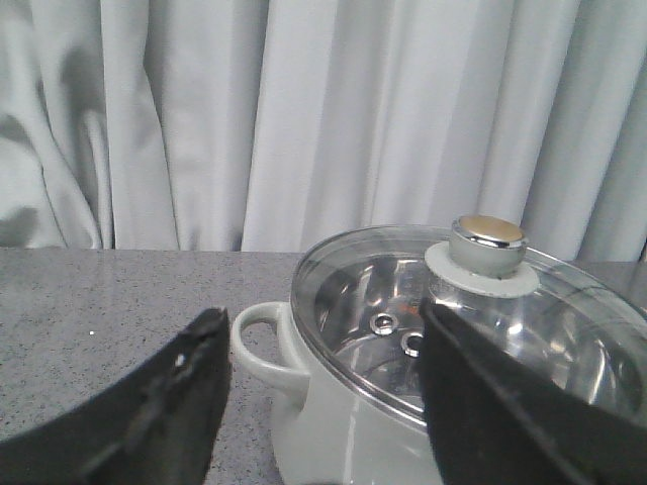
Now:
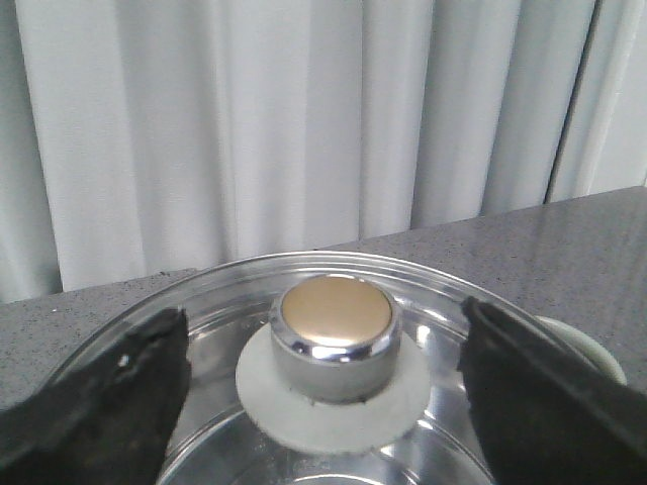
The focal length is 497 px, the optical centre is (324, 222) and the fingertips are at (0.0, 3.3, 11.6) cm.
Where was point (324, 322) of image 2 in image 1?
[485, 230]
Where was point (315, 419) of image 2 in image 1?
[473, 279]
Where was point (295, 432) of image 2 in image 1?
[463, 282]
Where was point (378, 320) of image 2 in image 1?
[514, 235]
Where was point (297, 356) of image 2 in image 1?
[470, 242]
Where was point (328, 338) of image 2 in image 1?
[487, 236]
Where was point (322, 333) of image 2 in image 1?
[484, 234]
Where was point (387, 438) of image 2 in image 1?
[513, 293]
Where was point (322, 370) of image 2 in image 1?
[483, 249]
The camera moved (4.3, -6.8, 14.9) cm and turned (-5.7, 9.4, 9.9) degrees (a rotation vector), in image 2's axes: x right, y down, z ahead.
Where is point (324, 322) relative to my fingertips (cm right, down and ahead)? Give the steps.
Match in image 1: (485, 230)
Lens distortion: small
Without the rotation = (485, 230) rotated by (5.7, -9.4, -9.9) degrees = (395, 161)
Shift in y = 161 - 322 = -161 px
Pixels from centre = 161 - 222 = -61 px
Depth = (focal length * move down - pixels from centre * move ahead) / shift = (497 * (-6.8) - (-61) * 14.9) / (-161) = (-3379.6 - (-908.9)) / (-161) = -2470.7 / (-161) = 15.3 cm
Right of the camera = (x - centre x) * depth / focal length = (324 - 324) * 15.3 / 497 = 0.0 cm
Down from the camera = (y - centre y) * depth / focal length = (322 - 222) * 15.3 / 497 = 3.1 cm
From the fingertips = (right, down, depth) - fingertips = (0.0, 3.1, 15.3) - (0.0, 3.3, 11.6) = (0.0, -0.2, 3.7) cm
Between the fingers? no
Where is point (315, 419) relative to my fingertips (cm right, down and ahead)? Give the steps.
Match in image 1: (473, 279)
Lens distortion: small
Without the rotation = (473, 279) rotated by (5.7, -9.4, -9.9) degrees = (390, 210)
Shift in y = 210 - 419 = -209 px
Pixels from centre = 210 - 222 = -12 px
Depth = (focal length * move down - pixels from centre * move ahead) / shift = (497 * (-6.8) - (-12) * 14.9) / (-209) = (-3379.6 - (-178.8)) / (-209) = -3200.8 / (-209) = 15.3 cm
Right of the camera = (x - centre x) * depth / focal length = (315 - 324) * 15.3 / 497 = -0.3 cm
Down from the camera = (y - centre y) * depth / focal length = (419 - 222) * 15.3 / 497 = 6.1 cm
From the fingertips = (right, down, depth) - fingertips = (-0.3, 6.1, 15.3) - (0.0, 3.3, 11.6) = (-0.3, 2.8, 3.7) cm
Between the fingers? no
